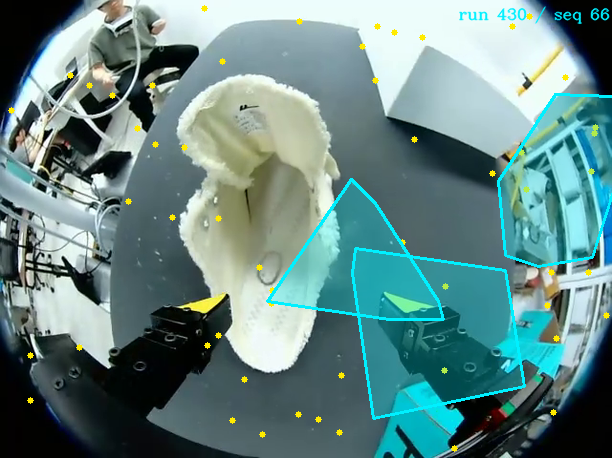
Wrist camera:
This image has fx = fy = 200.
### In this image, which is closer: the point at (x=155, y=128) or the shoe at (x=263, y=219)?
shoe at (x=263, y=219)

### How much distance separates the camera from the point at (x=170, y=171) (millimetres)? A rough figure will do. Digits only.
216

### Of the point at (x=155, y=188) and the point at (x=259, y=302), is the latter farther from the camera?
no

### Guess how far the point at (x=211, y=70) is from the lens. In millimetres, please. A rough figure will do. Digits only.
267

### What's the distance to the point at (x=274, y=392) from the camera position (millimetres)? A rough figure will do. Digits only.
169

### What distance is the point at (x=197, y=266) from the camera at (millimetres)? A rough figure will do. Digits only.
194

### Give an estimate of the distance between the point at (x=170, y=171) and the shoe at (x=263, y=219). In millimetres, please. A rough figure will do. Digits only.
152

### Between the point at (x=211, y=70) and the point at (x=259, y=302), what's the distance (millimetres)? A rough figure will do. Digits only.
404

